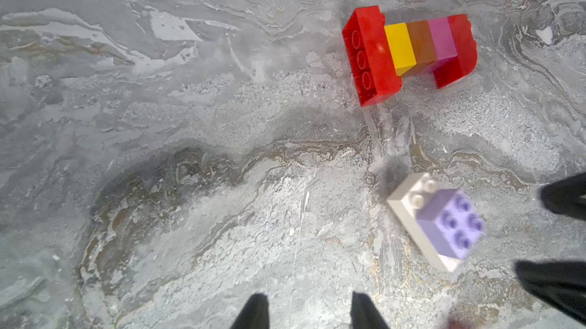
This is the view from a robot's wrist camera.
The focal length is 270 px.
A scan reads the image's pixels row by row starting from the top. Which does it reach first, the lilac brick located at (x=451, y=224) or the yellow brick located at (x=396, y=33)?
1) the lilac brick
2) the yellow brick
2) the yellow brick

With y pointing up, when moving the mouse from the yellow brick located at (x=396, y=33) to the lilac brick located at (x=451, y=224), is the vertical offset negative or positive?
1) positive
2) negative
2) negative

Which side should I shove the lilac brick located at (x=451, y=224) from, left or right, so it slides out of the frame across the closer side edge?
1) left
2) right
1) left

